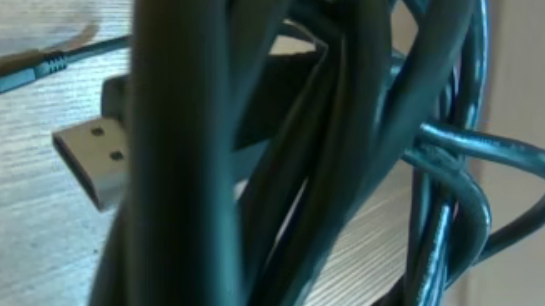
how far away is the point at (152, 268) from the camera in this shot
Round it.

The point at (152, 268) appears at a camera distance of 6 cm.

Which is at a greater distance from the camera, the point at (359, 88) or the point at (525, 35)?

Measured from the camera, the farther of the point at (359, 88) and the point at (525, 35) is the point at (525, 35).

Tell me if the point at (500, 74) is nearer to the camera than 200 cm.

Yes

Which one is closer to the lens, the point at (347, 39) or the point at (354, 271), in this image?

Checking the point at (347, 39) against the point at (354, 271), the one with less depth is the point at (347, 39).

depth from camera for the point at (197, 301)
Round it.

From the viewpoint of this photo, the point at (197, 301) is 6 cm away.

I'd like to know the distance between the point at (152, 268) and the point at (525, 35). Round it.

distance from the point at (152, 268) to the point at (525, 35) is roughly 82 cm

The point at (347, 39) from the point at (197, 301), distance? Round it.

Measured in 3D, the distance from the point at (347, 39) to the point at (197, 301) is 6 cm.

